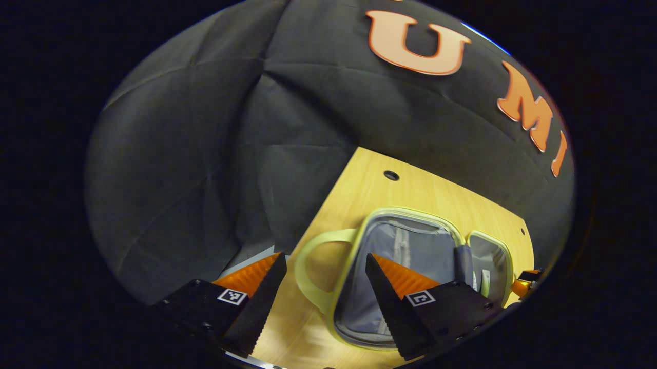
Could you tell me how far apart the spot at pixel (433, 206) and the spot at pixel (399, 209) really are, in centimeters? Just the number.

21

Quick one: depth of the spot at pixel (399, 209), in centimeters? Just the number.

30

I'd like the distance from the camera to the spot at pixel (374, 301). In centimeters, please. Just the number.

17

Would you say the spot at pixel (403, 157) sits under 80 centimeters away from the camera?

Yes

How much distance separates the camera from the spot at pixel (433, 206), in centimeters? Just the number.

42

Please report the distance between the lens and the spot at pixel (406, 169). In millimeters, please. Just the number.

562

